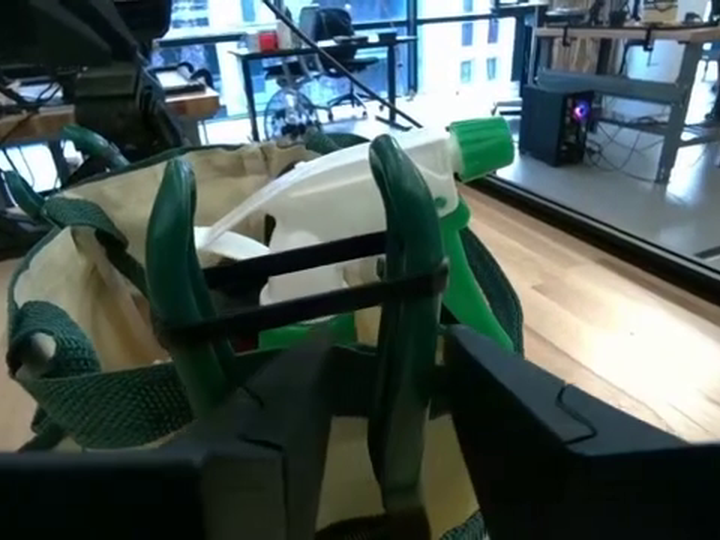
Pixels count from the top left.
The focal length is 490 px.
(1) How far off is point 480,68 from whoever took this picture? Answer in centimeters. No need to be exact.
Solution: about 459 centimeters
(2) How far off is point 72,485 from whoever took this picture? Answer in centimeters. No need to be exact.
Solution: about 3 centimeters
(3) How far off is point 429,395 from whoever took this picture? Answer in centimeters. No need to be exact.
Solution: about 10 centimeters
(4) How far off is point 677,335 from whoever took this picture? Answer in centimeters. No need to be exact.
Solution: about 32 centimeters
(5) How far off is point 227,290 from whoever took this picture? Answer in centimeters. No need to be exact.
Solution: about 11 centimeters
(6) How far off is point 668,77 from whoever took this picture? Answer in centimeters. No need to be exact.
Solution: about 278 centimeters
